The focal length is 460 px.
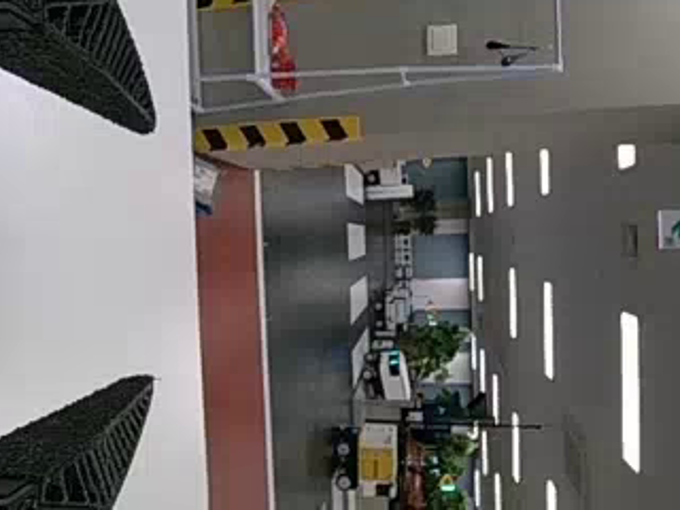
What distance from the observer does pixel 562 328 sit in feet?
18.212

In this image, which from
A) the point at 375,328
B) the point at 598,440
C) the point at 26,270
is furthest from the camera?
the point at 375,328

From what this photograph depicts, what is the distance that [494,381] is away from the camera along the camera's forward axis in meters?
10.095

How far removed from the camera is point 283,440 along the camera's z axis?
3.556m

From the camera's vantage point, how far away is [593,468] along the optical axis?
454.1cm

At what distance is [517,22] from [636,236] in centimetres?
242.7

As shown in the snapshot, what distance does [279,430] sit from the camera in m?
3.494

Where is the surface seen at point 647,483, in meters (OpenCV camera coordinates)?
(2.329, 1.735, 3.460)

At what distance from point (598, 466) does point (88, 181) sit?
5.359 metres

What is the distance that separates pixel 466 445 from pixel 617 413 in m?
9.191

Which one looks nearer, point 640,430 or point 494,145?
point 494,145

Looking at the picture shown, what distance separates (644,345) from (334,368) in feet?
10.509

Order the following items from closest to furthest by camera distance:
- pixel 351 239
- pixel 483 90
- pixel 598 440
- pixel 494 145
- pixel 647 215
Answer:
pixel 483 90
pixel 494 145
pixel 647 215
pixel 598 440
pixel 351 239

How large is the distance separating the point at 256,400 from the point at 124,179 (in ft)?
9.469

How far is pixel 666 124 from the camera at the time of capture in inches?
81.00

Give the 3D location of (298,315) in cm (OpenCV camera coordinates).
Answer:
(-37.0, 54.1, 412.2)

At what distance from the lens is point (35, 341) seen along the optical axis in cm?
30.0

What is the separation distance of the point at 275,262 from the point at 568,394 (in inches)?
156.94

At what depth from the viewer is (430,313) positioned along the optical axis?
11369 mm

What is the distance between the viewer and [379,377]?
750.3 cm

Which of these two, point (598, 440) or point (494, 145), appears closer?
point (494, 145)

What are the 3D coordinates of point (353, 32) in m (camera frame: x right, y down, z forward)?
(0.060, -0.972, 2.001)

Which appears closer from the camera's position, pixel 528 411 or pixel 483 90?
pixel 483 90
